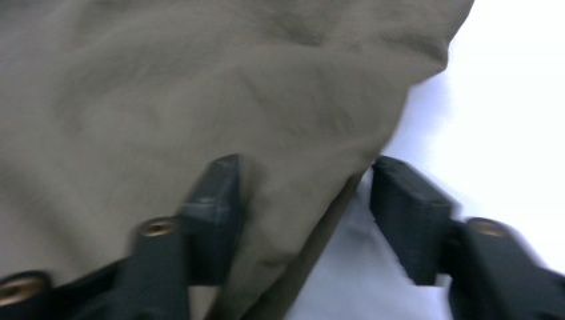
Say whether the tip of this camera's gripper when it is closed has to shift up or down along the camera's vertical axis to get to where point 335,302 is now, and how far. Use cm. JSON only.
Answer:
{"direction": "down", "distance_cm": 4.3}

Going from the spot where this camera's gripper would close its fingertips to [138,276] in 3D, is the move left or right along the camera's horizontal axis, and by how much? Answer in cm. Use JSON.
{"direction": "left", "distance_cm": 3.7}

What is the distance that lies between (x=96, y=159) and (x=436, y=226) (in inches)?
6.27

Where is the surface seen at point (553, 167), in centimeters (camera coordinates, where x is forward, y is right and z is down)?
(13.4, 12.7, 0.3)

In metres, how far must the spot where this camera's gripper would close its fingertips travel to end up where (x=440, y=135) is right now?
0.078

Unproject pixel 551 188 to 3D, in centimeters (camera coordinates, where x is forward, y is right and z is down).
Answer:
(13.1, 12.3, 1.3)

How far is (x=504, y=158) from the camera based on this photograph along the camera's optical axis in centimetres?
13.6

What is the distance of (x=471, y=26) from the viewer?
159mm

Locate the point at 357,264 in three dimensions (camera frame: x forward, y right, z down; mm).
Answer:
(109, 29, 39)

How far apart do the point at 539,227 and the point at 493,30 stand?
10.5 centimetres

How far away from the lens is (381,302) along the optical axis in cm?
12.2

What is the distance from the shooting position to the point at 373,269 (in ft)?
0.374

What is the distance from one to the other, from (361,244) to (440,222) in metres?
0.043

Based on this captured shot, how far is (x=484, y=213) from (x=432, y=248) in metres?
0.070

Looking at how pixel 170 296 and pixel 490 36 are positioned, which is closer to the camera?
pixel 170 296

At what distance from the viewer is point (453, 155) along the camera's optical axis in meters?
0.138

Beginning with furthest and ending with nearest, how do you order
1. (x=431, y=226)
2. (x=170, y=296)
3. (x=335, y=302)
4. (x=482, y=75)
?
(x=482, y=75), (x=335, y=302), (x=431, y=226), (x=170, y=296)

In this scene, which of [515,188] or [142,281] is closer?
[142,281]

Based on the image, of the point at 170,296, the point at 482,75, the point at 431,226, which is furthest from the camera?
the point at 482,75

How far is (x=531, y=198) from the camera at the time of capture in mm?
130

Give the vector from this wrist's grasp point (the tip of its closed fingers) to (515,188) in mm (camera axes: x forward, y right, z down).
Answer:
(20, 99, 5)

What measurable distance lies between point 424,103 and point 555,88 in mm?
68

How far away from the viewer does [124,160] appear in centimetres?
14.9

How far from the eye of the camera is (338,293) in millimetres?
105

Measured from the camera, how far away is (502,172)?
0.134m

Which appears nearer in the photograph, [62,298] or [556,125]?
[62,298]
